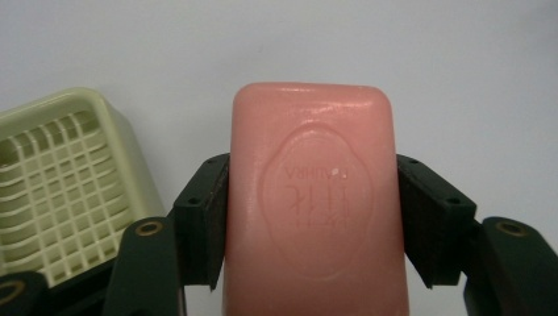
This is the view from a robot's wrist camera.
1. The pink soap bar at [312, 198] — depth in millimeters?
That's 80 mm.
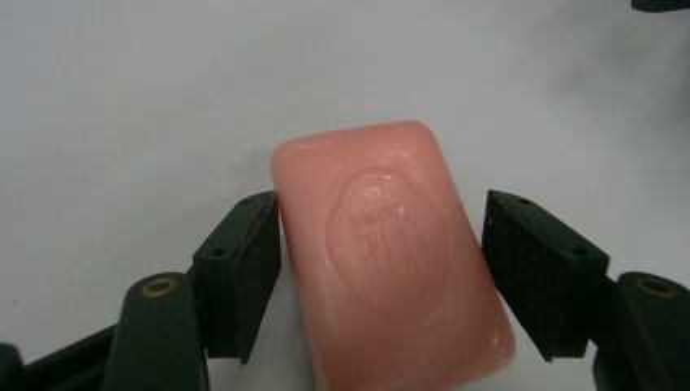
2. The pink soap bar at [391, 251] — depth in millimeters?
That's 84 mm.
